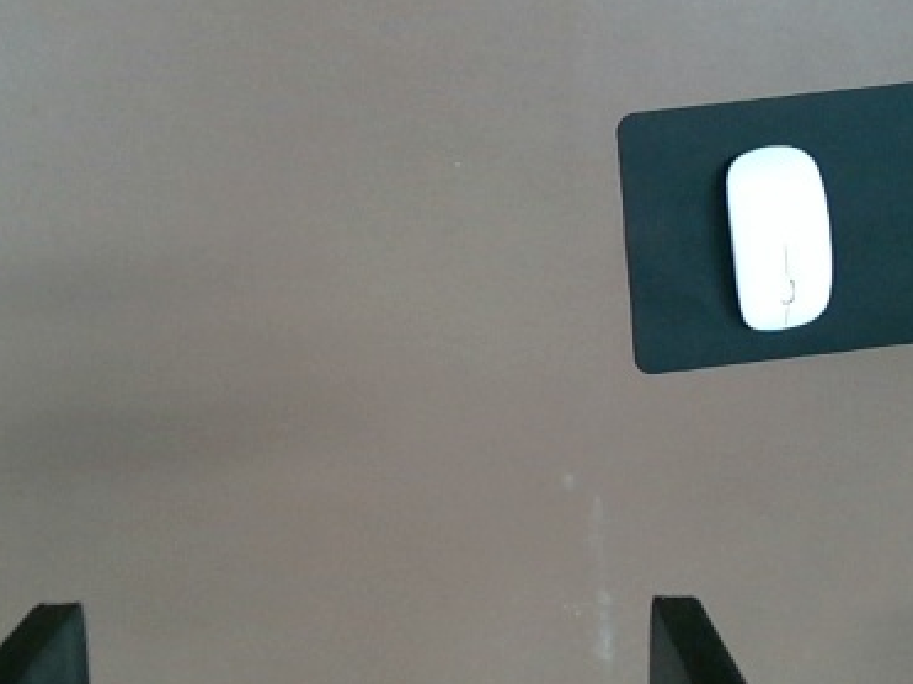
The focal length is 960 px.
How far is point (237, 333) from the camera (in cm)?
58.6
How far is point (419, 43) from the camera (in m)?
0.554
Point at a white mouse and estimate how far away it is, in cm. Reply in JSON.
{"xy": [778, 210], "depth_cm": 56.5}
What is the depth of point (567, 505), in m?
0.614
